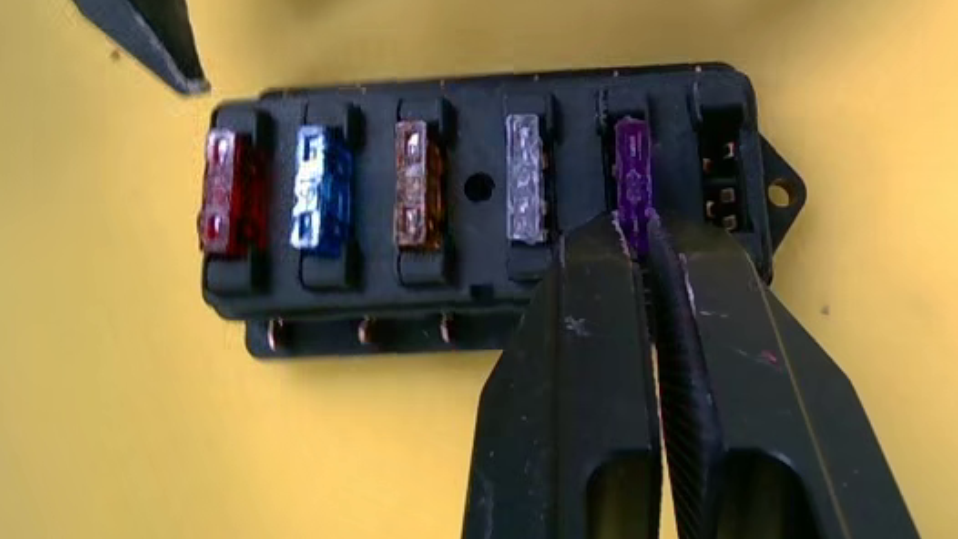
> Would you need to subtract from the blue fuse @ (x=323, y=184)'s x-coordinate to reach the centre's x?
no
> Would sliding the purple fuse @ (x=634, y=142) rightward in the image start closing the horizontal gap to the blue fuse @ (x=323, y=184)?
no
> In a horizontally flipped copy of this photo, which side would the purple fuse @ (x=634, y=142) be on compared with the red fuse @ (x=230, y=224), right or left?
left
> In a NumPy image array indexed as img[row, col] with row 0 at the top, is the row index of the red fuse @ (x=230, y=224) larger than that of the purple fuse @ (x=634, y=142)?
yes
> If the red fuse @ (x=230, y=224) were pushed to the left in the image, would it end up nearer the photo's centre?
no
